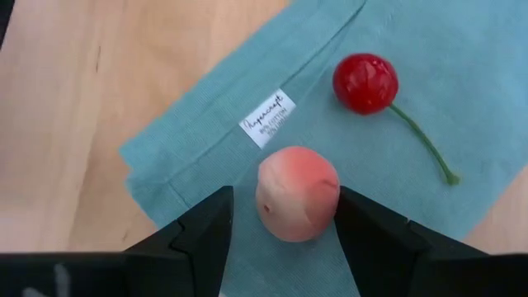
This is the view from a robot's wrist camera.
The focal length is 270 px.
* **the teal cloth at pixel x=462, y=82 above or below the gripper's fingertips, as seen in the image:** above
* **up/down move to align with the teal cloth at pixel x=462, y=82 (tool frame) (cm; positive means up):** 4.3
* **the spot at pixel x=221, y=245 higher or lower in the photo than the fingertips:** lower
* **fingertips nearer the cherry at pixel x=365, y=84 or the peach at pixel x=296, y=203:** peach
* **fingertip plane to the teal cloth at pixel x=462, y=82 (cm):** 2.0
